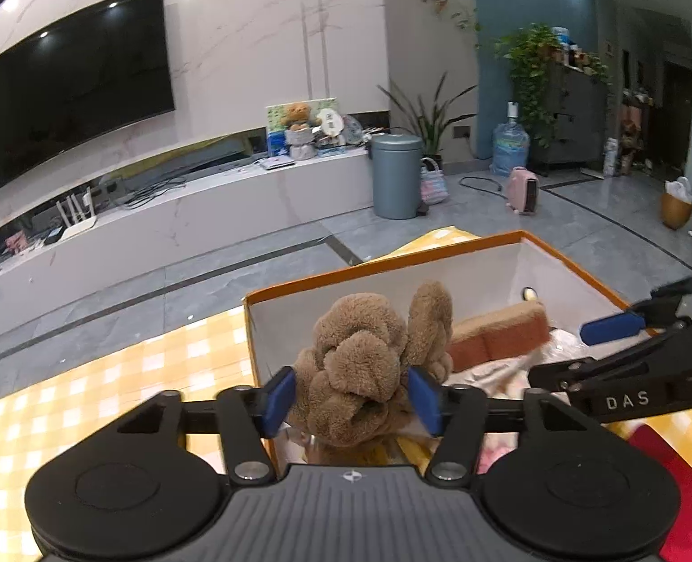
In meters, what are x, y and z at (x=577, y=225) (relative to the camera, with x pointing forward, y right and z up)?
(1.483, 1.244, 0.312)

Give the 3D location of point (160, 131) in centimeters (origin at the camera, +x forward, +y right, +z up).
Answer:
(134.4, -90.7, 74.0)

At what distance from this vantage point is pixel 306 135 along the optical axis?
5.134ft

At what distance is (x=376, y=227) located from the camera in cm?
157.4

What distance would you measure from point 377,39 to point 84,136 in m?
1.615

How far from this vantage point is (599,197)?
1871mm

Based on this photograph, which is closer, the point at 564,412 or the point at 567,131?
the point at 564,412

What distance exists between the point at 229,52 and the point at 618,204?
8.598 ft

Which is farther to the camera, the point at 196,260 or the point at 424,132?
the point at 424,132

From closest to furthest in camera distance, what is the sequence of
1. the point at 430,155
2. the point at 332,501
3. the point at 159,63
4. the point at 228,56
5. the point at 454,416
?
the point at 332,501
the point at 454,416
the point at 159,63
the point at 228,56
the point at 430,155

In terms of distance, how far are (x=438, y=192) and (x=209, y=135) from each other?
1.255 metres

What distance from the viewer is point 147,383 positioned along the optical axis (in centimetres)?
32.5

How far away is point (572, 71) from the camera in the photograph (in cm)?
178.6

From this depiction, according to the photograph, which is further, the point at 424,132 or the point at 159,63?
the point at 424,132

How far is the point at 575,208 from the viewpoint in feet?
5.536

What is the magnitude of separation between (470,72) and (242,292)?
2.026 m

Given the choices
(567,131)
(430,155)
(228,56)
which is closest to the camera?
(228,56)

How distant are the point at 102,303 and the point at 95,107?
0.915 meters

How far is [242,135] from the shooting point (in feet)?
5.128

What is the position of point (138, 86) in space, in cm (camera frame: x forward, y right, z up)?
(110.9, -93.8, 88.5)

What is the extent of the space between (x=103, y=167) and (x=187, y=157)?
46.1cm

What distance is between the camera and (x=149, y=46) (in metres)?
1.030

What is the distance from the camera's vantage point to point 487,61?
1.851 m
